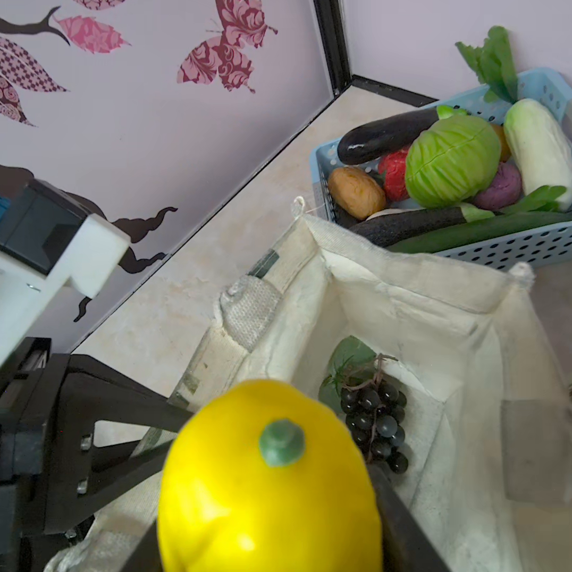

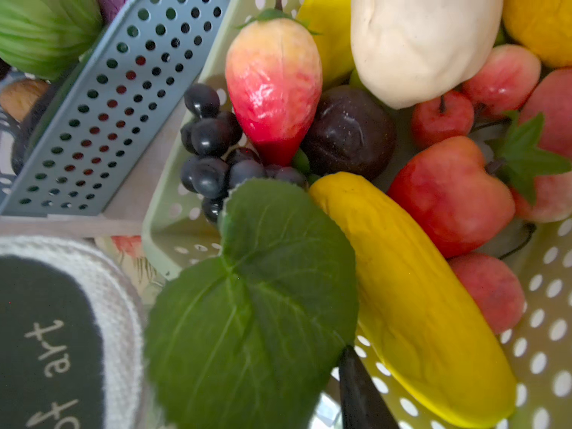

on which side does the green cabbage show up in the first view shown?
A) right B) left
A
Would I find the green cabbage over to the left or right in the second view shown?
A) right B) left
B
